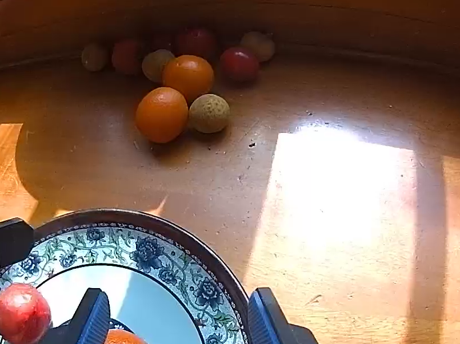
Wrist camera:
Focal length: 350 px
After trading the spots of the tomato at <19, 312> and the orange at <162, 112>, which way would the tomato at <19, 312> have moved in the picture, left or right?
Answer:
right
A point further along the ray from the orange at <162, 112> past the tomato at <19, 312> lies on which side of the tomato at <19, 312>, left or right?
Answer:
left
